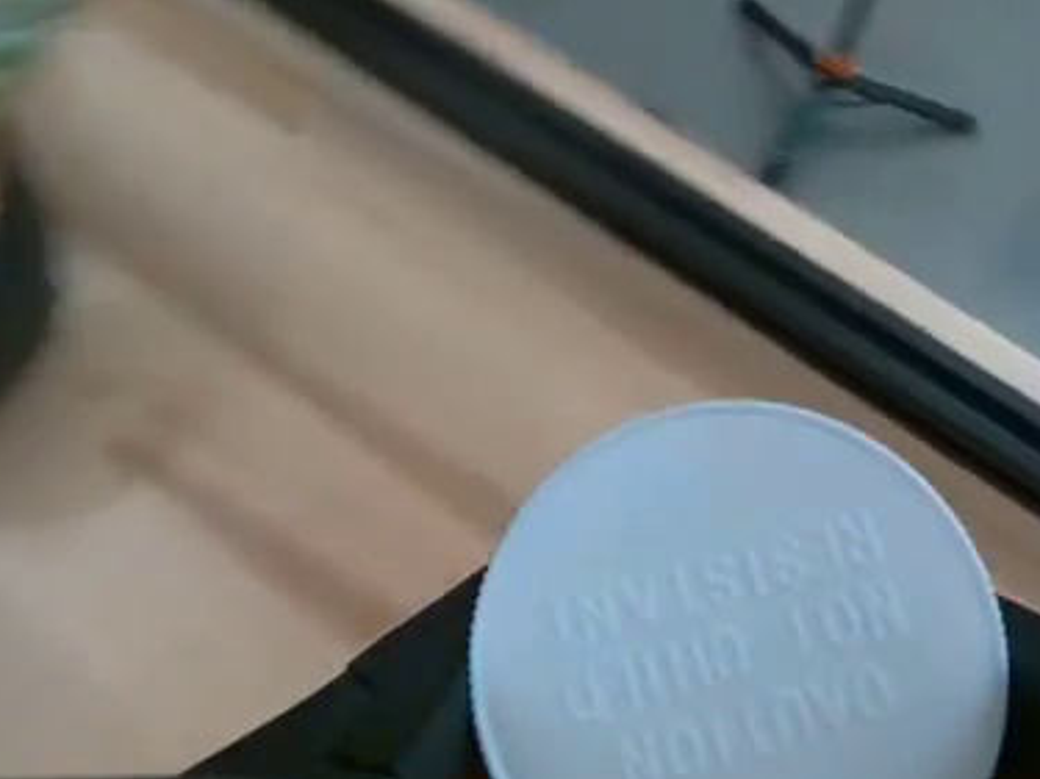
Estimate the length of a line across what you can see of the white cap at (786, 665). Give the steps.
True size ≈ 4.5 cm
Edge pixels: (470, 665), (1008, 665)
Apparent size = 1008 − 470 = 538 px
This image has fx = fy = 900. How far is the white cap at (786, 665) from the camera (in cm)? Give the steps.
Distance from the camera = focal length × true size / apparent size = 900 × 4.5 / 538 = 7.5 cm
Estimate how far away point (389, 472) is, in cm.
25.1
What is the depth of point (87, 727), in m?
0.227
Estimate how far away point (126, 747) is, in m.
0.226
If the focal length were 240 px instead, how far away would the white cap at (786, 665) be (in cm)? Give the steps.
Distance from the camera = focal length × true size / apparent size = 240 × 4.5 / 538 = 2.0 cm
